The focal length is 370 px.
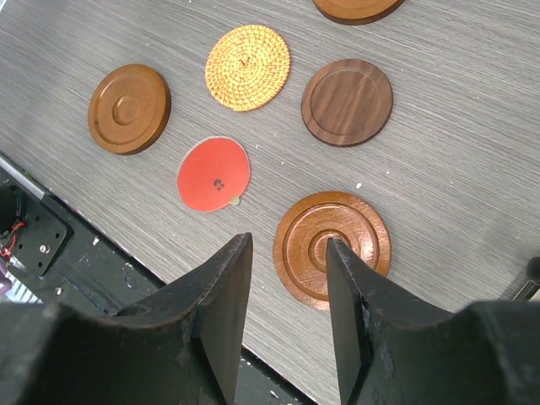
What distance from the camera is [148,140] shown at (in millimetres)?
421

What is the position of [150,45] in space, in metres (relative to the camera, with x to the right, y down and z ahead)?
(-0.145, -0.192, 0.454)

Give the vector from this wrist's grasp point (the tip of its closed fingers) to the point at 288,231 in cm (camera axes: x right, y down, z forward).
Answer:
(1.1, 1.1, 20.1)

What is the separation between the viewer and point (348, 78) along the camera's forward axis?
0.357 meters

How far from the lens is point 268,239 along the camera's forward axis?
1.197 feet

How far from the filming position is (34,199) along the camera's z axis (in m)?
0.466

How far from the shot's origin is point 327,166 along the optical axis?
1.168ft

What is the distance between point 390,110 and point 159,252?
282mm

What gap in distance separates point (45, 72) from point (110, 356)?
0.574 m

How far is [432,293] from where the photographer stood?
0.307 m

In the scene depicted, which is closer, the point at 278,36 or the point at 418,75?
the point at 418,75

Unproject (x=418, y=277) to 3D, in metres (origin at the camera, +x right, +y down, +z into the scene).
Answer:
(0.131, 0.066, 0.313)

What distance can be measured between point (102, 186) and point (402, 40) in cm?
37.1

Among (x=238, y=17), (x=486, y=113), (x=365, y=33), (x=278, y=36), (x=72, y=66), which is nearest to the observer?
(x=486, y=113)

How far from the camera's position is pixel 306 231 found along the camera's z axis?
34.5cm

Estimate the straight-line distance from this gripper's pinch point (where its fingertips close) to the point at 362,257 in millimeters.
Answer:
193

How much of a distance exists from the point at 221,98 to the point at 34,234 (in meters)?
0.280

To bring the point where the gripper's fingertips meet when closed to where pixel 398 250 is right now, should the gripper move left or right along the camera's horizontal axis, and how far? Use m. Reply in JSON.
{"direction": "right", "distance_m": 0.110}

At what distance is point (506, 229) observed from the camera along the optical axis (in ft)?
0.968

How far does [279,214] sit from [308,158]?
0.208 ft

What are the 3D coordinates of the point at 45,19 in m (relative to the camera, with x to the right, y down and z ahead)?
(-0.310, -0.253, 0.523)

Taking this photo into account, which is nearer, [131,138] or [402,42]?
[402,42]

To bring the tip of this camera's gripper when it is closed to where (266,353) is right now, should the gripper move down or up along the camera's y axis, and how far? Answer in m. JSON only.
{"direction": "down", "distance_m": 0.127}

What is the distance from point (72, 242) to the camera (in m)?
0.444

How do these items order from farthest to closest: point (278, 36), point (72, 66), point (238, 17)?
point (72, 66) > point (238, 17) > point (278, 36)

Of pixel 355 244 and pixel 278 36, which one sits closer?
pixel 355 244

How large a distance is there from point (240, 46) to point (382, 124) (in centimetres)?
18.1
